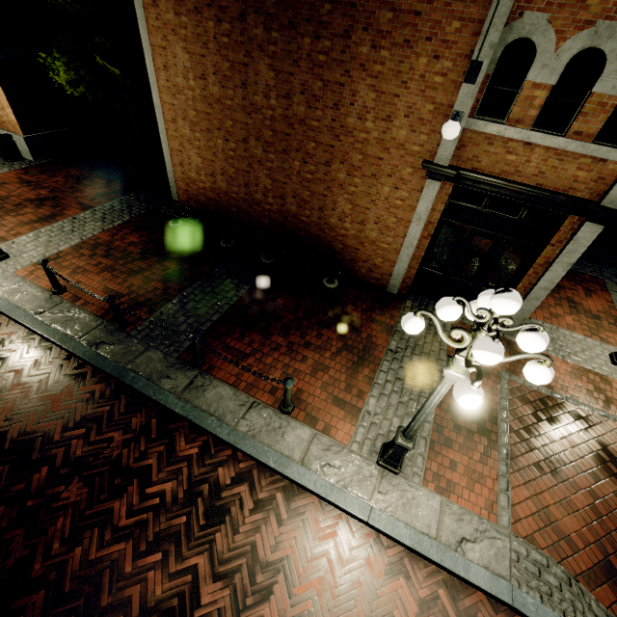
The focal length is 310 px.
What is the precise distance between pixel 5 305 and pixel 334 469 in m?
7.67

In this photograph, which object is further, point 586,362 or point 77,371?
point 586,362

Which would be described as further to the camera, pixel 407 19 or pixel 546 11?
pixel 407 19

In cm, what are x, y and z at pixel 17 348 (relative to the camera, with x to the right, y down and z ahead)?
(-577, 79, 612)

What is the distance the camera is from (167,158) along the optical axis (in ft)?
33.7

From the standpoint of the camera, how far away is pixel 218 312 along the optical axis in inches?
285

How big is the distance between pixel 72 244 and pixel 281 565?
918 centimetres

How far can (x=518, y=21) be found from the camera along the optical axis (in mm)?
4797

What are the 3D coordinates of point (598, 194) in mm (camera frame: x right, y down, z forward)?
(5249, -2070, 5590)

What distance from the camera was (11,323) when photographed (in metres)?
6.54

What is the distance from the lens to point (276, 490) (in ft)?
15.8

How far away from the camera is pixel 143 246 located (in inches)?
349

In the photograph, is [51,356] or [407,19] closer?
[407,19]

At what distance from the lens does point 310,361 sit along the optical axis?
6.54 meters

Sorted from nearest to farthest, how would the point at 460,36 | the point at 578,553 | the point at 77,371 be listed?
the point at 578,553
the point at 460,36
the point at 77,371

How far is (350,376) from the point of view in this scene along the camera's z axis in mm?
6375

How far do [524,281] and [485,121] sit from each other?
356 cm

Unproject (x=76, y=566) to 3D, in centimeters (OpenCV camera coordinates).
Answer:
(-295, 328, 393)

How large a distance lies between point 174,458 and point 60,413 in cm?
222

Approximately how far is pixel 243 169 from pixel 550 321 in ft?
30.8

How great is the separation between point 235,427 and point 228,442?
0.89ft

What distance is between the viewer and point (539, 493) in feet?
16.7

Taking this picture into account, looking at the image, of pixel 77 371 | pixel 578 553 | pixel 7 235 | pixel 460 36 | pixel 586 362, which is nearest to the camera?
pixel 578 553
